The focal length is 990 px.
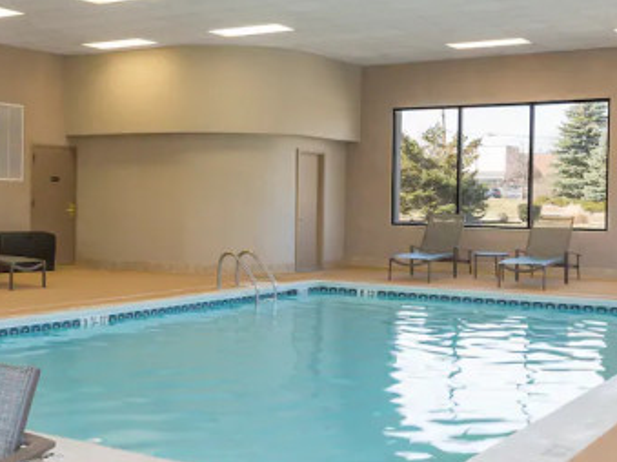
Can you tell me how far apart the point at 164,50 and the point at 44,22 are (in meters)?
2.52

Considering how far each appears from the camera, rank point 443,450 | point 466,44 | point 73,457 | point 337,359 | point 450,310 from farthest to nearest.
point 466,44, point 450,310, point 337,359, point 443,450, point 73,457

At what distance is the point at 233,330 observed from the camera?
10.0 m

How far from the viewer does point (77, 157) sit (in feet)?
50.9

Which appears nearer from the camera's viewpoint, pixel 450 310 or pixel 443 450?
pixel 443 450

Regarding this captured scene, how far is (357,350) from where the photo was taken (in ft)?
29.5

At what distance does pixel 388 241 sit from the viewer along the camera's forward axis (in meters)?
16.7

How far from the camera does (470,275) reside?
51.1 feet

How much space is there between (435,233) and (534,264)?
2.02 meters

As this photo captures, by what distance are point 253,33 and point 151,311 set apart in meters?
4.44

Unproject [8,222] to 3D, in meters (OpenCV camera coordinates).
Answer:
(-4.40, -0.12, 14.15)

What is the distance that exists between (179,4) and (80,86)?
4.26 meters

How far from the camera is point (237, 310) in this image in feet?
38.7

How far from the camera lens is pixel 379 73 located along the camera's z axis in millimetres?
16633

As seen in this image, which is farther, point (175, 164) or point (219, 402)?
point (175, 164)

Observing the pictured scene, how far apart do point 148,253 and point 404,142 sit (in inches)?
184

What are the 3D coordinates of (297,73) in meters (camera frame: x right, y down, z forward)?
(-0.18, -2.35, 14.97)

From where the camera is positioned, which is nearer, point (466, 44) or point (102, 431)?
point (102, 431)

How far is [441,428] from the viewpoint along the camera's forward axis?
6166 millimetres

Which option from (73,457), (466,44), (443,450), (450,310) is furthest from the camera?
(466,44)

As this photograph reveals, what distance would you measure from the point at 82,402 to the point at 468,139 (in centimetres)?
1089

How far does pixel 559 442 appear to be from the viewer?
4.81 metres

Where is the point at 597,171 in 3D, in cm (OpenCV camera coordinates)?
(417, -87, 1542)
